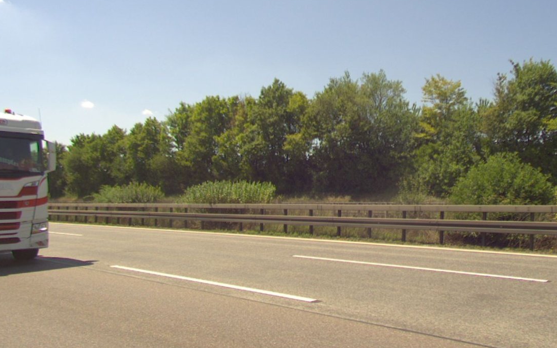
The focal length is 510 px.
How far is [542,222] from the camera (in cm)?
1208

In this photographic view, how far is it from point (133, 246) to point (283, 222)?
5364 mm

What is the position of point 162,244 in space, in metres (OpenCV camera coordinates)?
(-3.70, 2.23, 16.73)

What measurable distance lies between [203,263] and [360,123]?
35257mm

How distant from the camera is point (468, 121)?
129ft

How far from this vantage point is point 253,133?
56.9m

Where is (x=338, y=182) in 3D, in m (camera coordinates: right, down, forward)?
(6.05, 0.86, 49.82)

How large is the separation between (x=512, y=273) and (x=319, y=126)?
136 ft

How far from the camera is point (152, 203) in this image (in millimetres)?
30229

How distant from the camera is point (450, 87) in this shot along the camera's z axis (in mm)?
43965

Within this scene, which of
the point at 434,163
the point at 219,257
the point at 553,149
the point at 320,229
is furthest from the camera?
the point at 434,163

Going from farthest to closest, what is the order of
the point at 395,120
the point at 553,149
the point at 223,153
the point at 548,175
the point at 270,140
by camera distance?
the point at 223,153 → the point at 270,140 → the point at 395,120 → the point at 553,149 → the point at 548,175

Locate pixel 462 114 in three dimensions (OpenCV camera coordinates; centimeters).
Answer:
(1509, -478, 4054)

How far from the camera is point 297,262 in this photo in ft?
37.3

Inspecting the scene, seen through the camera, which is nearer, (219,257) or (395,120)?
(219,257)

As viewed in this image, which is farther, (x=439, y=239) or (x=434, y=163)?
(x=434, y=163)

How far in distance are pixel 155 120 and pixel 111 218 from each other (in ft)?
164

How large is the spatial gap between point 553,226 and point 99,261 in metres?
11.0

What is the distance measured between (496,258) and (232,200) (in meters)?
13.5

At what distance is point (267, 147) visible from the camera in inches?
2185

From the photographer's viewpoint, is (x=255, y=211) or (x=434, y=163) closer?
(x=255, y=211)

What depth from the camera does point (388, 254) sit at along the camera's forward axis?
1250cm

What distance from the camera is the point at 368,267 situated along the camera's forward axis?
10158 millimetres
